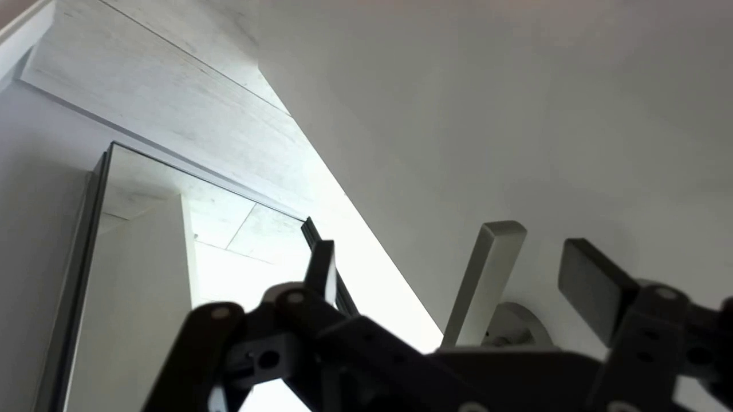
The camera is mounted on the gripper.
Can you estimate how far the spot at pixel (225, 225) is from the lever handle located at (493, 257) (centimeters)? 121.5 centimeters
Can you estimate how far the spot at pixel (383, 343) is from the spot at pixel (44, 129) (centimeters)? 89.4 centimeters
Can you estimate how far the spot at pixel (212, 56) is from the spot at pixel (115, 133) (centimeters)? 29.0 centimeters
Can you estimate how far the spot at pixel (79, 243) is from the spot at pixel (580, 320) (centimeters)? 57.7 centimeters
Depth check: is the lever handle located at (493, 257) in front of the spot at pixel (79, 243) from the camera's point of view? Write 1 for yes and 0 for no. 1
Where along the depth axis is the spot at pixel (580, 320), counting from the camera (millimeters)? 255 millimeters
